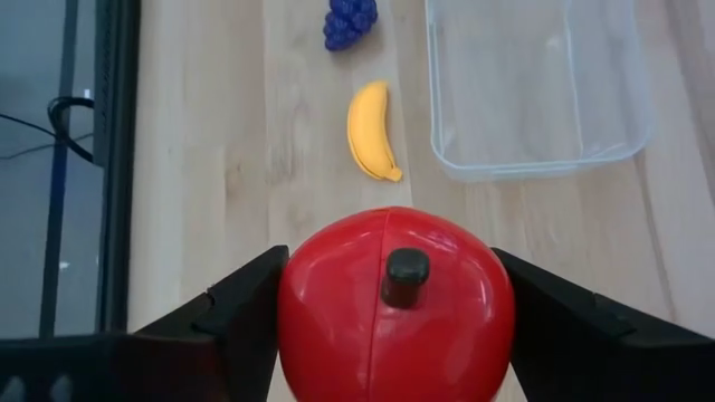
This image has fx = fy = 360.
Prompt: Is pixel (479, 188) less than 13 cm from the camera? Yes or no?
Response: No

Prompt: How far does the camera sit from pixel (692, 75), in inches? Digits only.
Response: 11.7

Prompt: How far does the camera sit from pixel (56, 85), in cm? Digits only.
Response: 159.1

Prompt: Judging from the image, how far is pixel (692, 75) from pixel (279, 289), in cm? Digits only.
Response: 38.5

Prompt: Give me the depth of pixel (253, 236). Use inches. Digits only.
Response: 13.8

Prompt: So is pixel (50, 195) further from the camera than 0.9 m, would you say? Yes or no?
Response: Yes

